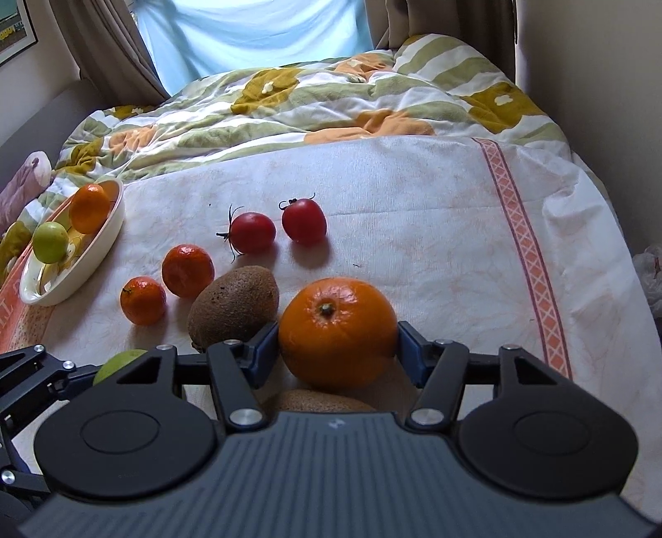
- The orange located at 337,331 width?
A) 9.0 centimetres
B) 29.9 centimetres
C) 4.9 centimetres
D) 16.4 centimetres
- C
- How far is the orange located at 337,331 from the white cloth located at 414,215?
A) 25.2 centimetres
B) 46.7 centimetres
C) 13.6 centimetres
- C
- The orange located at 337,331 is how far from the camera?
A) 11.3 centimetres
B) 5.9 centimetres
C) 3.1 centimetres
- A
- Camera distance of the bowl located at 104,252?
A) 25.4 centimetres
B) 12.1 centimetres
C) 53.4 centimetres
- A
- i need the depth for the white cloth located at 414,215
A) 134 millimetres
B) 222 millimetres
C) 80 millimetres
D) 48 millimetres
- B
